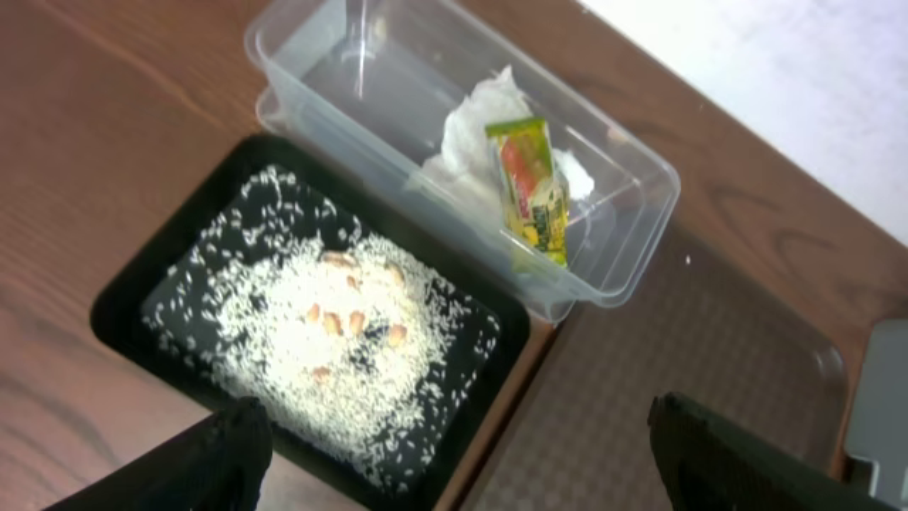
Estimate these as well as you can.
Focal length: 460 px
1. Is the black tray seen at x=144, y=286 on the gripper's right or left side?
left
2. Left or right: where is the yellow snack wrapper relative to the jaws?
right
3. How far in the gripper's pointing direction does the yellow snack wrapper lie beyond the fingertips?
31.3cm
4. What is the distance between the camera and the black tray?
34.0cm
